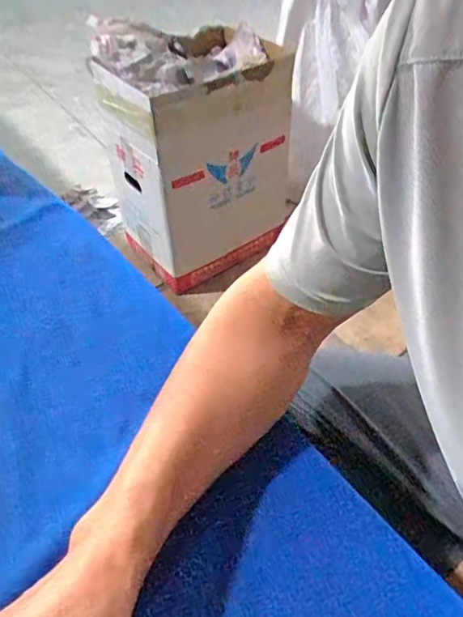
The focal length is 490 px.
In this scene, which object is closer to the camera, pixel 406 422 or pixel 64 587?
pixel 64 587

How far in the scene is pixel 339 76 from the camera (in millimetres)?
1351

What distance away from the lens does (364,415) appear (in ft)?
1.745

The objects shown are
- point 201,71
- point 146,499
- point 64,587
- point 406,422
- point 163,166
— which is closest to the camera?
point 64,587

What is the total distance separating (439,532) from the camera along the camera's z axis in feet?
1.605

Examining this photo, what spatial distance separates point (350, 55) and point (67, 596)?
141.1 cm

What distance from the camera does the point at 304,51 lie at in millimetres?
1349

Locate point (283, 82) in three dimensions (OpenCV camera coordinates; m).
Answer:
(0.122, -0.525, 1.149)

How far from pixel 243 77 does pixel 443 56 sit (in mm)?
883

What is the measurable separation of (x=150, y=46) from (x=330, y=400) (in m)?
0.949

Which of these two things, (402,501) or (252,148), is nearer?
(402,501)

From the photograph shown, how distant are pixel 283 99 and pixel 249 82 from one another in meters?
0.143

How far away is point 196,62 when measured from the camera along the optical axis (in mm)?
1157

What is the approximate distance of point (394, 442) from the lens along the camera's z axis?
0.526 meters

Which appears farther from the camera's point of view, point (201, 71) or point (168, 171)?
point (201, 71)

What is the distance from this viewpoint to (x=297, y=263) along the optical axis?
357 mm

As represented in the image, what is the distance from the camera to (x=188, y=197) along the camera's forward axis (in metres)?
1.132

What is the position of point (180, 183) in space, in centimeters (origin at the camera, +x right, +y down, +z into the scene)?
(-11.4, -27.7, 109.4)

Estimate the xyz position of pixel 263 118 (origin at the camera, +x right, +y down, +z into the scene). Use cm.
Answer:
(7.4, -44.1, 114.8)

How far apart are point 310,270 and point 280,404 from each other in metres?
0.106

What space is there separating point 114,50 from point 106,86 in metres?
0.119

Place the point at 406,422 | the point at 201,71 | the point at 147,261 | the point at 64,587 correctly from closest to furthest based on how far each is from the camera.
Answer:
the point at 64,587, the point at 406,422, the point at 201,71, the point at 147,261

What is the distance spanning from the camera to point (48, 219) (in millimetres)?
585
